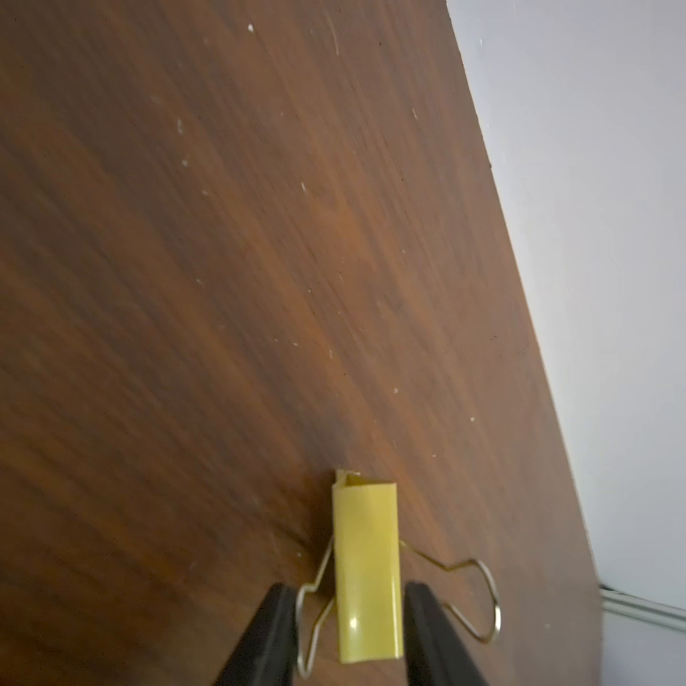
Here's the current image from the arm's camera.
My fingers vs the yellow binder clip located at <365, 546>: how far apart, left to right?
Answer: 0.006 meters right
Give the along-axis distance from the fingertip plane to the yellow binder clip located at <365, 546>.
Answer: 0.019 meters
